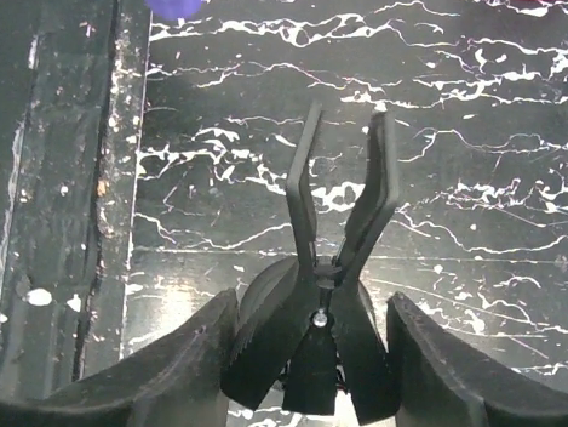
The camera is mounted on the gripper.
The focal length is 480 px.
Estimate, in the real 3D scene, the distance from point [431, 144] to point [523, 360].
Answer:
19.8 cm
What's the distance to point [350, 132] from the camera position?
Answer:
42.1 cm
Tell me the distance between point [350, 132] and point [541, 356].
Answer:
24.8 cm
